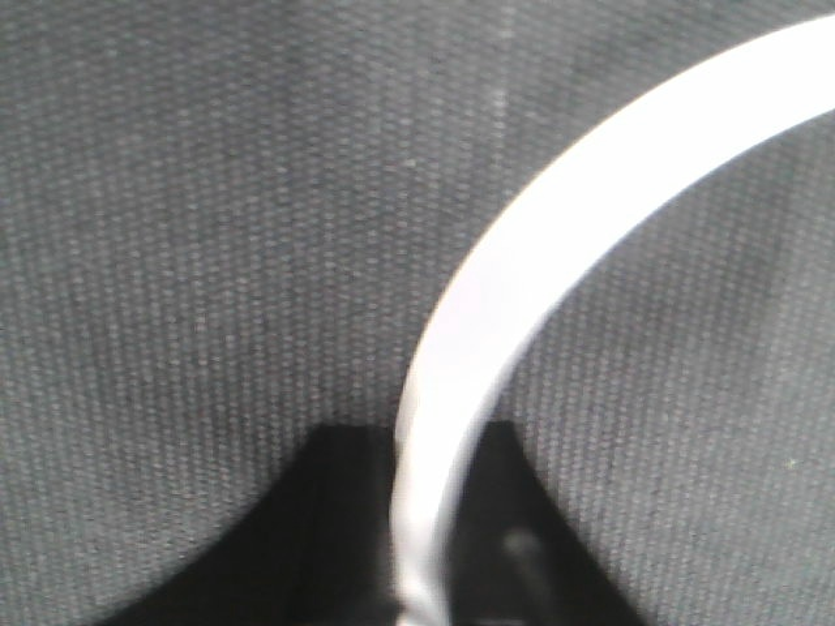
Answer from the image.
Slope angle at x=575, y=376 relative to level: 0 degrees
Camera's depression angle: 68 degrees
